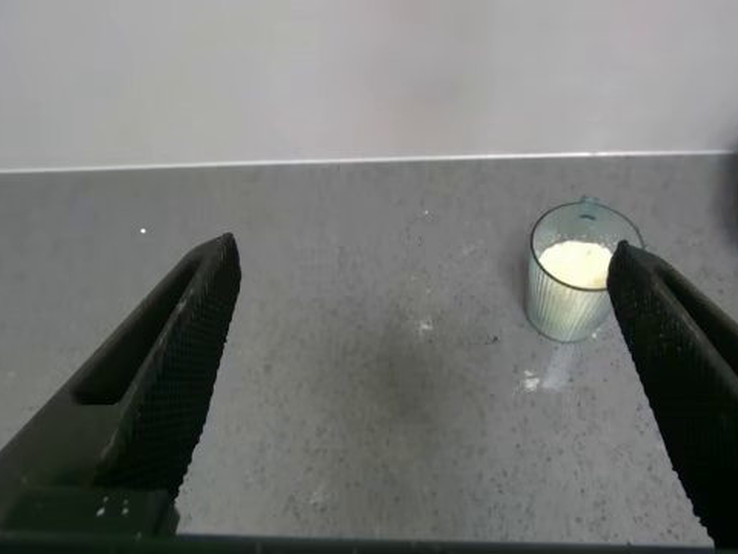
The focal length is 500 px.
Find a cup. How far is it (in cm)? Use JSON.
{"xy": [572, 293], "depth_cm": 38.2}
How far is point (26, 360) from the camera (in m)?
0.534
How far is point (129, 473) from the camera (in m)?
0.072
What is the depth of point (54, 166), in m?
0.702
